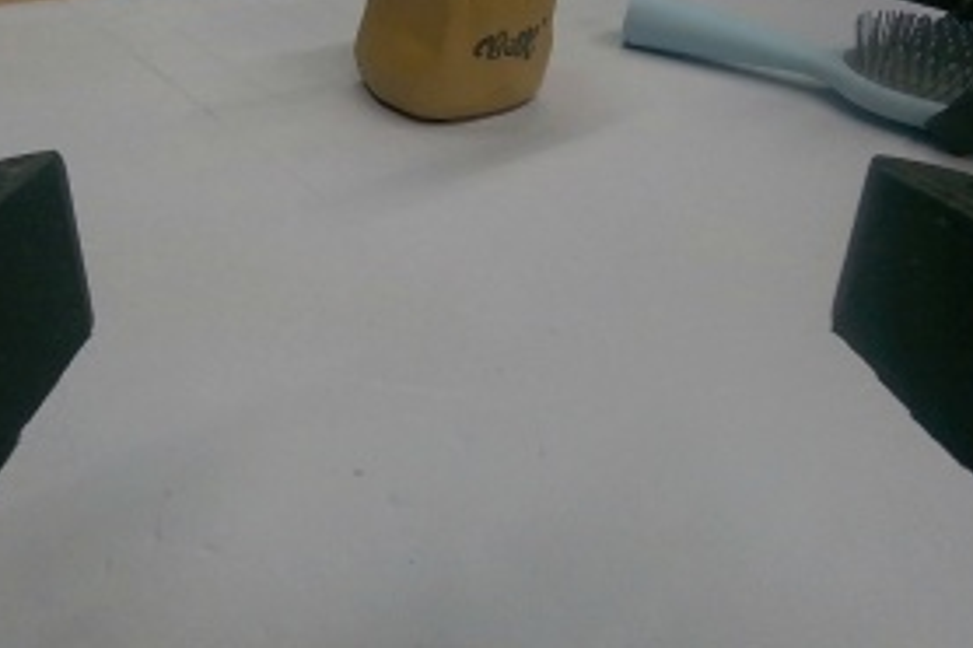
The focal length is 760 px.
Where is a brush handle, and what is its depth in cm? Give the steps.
Location: (677, 26)
Edge pixels: (628, 16), (838, 58)
Size in the image = sqrt((838 - 628)**2 + (58 - 16)**2) = 214 px
True size ~ 10.4 cm
Distance from the camera = focal length * true size / size in the image = 760 * 10.4 / 214 = 36.9 cm
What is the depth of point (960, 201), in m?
0.08
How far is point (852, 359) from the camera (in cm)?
21.7
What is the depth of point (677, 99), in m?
0.36
